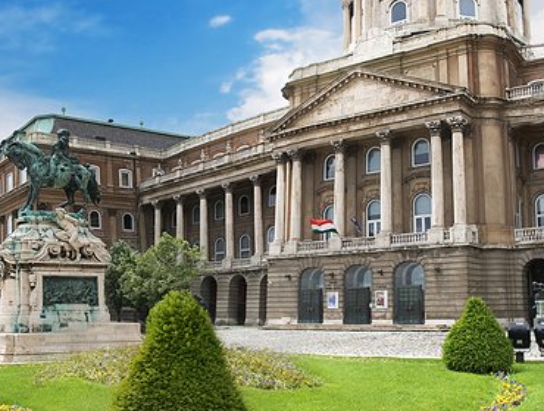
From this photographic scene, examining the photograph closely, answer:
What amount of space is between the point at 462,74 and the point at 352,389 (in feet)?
132

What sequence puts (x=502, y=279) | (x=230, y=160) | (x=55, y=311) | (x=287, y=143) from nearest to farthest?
(x=55, y=311), (x=502, y=279), (x=287, y=143), (x=230, y=160)

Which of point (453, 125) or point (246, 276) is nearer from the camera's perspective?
point (453, 125)

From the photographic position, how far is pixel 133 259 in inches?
2403

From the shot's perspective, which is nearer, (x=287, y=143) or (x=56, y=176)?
(x=56, y=176)

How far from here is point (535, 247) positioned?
4933cm

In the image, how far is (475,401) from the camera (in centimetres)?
1376

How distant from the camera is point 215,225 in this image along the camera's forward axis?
75665 mm

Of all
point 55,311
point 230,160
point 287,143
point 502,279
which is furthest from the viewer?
point 230,160

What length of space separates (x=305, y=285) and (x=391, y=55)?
16.8 metres

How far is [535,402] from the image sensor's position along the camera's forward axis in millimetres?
12658

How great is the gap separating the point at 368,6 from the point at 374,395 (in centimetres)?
6034

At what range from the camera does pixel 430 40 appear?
54.7 metres

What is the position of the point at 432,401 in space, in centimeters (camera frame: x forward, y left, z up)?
(1348, -257, -313)

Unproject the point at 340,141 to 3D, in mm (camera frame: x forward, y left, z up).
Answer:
(55696, -4553, 4256)

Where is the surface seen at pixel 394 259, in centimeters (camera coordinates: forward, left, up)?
(5136, -752, -327)

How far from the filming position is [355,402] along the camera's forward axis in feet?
44.0

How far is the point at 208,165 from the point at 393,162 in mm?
22500

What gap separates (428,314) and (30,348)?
27016mm

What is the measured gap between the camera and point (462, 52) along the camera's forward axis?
5262cm

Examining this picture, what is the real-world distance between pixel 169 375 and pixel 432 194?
43.7 metres

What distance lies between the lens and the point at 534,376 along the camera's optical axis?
1772cm

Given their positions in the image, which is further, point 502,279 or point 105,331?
point 502,279
